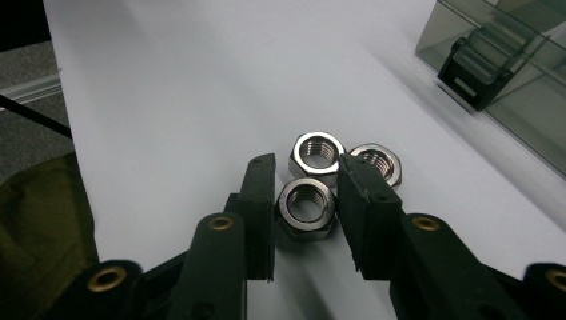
quick q: the white table cover @ (166, 87) under 9 inches from the cam? yes
Give the depth of pixel (483, 84) relative to the camera. 5.1 inches
Which has the larger distance to the camera, pixel (59, 58) or pixel (563, 120)? pixel (59, 58)
